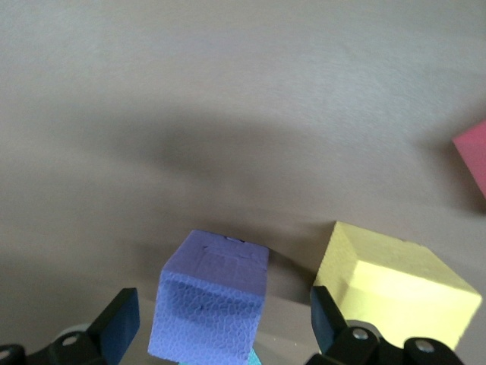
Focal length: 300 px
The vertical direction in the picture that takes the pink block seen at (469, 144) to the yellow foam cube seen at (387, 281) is down.
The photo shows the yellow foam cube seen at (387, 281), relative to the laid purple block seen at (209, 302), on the right.
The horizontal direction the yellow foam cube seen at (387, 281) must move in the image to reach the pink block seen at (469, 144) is right.
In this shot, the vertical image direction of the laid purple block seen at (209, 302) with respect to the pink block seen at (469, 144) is down.
